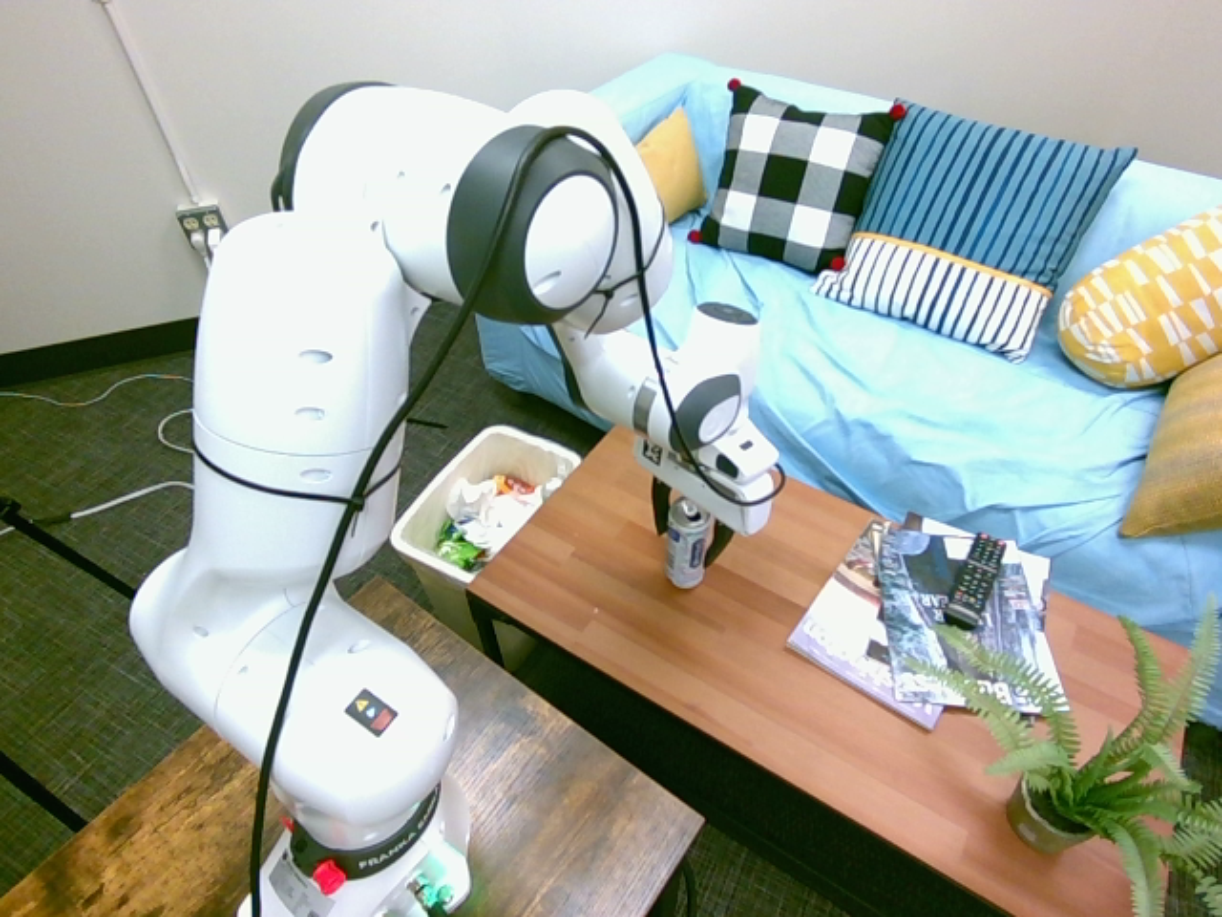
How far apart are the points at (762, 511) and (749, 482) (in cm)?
4.5
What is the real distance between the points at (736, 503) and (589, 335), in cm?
27.7
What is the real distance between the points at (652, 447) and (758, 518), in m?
0.17
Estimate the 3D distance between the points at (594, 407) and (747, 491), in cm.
19.9
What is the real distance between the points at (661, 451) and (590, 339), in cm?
24.2
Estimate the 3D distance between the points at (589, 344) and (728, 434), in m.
0.20
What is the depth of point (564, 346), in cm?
74.9
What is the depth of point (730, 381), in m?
0.78
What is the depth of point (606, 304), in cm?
56.4
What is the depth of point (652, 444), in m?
0.97
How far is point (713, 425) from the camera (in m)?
0.77
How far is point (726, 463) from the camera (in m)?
0.85
